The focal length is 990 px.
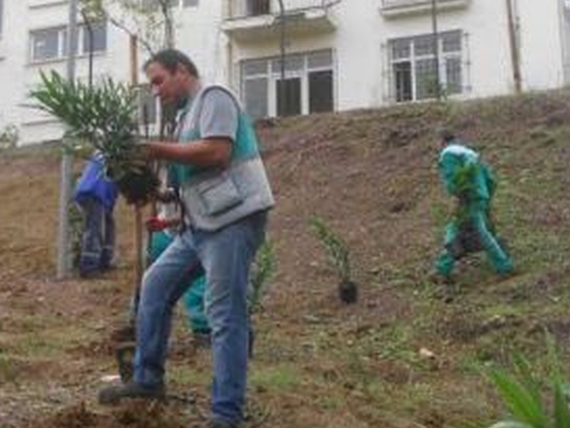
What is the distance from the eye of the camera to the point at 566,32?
22.6 meters

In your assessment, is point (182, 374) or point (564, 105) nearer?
point (182, 374)

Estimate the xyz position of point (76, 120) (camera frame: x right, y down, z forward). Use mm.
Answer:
(-865, -394, 4265)

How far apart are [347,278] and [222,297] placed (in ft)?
16.7

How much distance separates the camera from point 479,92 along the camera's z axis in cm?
2063

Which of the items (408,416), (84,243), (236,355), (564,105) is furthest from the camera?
(564,105)

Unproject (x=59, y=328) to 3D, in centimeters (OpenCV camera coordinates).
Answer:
(-164, 84, 754)

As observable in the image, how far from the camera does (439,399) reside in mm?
5368

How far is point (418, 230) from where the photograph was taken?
36.0 ft

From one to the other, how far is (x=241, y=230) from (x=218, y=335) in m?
0.43

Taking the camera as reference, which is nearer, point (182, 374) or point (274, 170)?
point (182, 374)

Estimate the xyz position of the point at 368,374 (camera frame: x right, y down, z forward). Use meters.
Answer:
(0.50, 0.97, 5.97)

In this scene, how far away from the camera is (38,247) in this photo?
13.9 meters

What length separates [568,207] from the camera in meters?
10.8

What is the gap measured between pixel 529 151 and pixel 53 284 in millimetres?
6368

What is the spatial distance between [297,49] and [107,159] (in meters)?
19.0

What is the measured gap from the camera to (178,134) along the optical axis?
14.4 feet

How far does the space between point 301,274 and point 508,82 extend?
11502 mm

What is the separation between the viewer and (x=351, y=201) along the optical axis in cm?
1289

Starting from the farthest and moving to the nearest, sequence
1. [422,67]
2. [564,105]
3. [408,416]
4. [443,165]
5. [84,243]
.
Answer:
[422,67] > [564,105] > [84,243] > [443,165] > [408,416]

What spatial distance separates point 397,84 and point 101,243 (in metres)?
12.3

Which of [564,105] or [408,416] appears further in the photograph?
[564,105]

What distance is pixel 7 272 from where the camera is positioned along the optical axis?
1168cm
